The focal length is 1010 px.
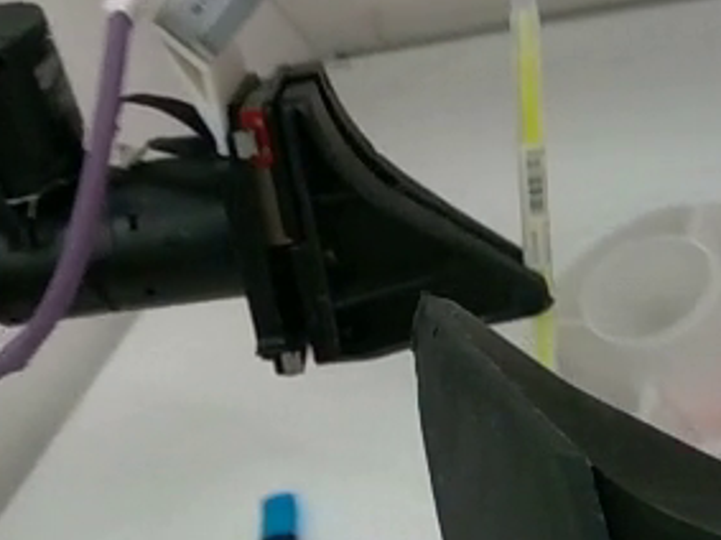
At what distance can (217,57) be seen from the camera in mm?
311

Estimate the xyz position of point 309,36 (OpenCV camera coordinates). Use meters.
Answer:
(-0.059, -0.265, 1.131)

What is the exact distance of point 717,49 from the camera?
29.36 inches

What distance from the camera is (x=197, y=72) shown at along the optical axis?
31.2 centimetres

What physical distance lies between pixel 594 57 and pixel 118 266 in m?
0.572

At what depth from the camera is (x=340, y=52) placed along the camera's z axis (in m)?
1.130

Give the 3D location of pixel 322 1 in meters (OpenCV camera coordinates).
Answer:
(-0.042, -0.289, 1.067)

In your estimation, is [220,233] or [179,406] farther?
[179,406]

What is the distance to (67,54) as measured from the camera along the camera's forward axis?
3.115 feet

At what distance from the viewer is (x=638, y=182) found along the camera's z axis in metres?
0.705

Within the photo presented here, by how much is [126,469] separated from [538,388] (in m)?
0.755

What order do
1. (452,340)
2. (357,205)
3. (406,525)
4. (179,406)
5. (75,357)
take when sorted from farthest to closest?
(75,357) → (179,406) → (406,525) → (357,205) → (452,340)

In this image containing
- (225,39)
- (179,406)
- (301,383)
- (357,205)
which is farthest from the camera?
(179,406)

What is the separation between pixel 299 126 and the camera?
32.2cm

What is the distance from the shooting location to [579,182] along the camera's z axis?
2.421ft

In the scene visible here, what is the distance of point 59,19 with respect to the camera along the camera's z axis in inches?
37.12

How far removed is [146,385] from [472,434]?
0.794 metres

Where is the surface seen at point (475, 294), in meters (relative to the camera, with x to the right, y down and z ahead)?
(0.039, 0.008, 0.361)

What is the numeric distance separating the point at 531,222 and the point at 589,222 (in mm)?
345

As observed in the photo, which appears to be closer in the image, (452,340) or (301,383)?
(452,340)

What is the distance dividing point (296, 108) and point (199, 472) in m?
0.500

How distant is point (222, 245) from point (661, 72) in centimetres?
52.0
